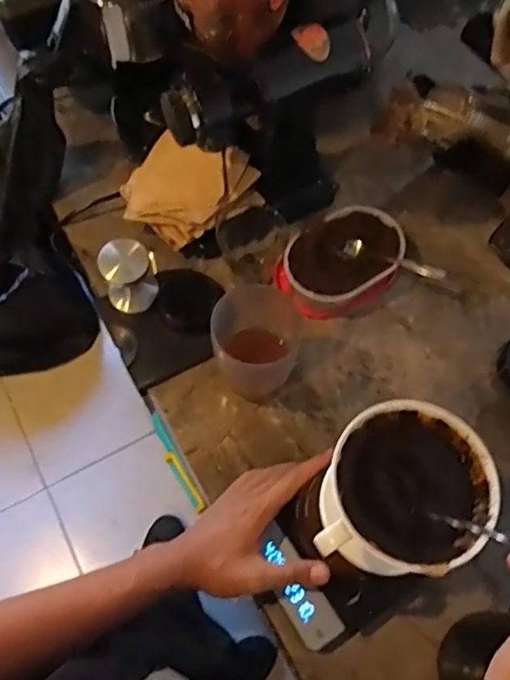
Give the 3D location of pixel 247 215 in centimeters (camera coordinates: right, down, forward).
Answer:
(-0.9, -15.3, 72.2)

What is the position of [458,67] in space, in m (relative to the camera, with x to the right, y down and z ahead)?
(0.336, -0.449, 0.966)

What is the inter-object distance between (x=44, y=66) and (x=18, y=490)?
3.822 feet

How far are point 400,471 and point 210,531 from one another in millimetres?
194

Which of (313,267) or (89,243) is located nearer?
(313,267)

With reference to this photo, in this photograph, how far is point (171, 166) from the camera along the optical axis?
700 mm

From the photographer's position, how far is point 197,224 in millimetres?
678

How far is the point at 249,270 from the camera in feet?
2.242

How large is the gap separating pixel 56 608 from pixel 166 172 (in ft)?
1.580

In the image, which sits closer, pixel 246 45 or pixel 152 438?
pixel 246 45

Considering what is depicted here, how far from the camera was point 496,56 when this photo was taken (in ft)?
1.963

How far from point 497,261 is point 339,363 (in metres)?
0.254

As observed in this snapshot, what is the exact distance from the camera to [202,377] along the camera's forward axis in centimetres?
65.1

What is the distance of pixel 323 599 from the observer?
54.2 centimetres

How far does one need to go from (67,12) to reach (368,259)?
1.366 ft

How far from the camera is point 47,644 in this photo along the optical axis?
0.420 m

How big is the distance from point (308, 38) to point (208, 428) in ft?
1.323

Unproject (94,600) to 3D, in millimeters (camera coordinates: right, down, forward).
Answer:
(-124, 201, 454)

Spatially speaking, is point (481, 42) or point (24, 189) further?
point (24, 189)

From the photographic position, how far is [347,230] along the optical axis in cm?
69.5

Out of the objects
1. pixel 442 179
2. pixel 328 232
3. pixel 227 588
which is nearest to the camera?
pixel 227 588

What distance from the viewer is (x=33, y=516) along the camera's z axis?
1.487 m

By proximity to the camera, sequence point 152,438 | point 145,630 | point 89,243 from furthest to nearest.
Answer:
point 152,438
point 89,243
point 145,630
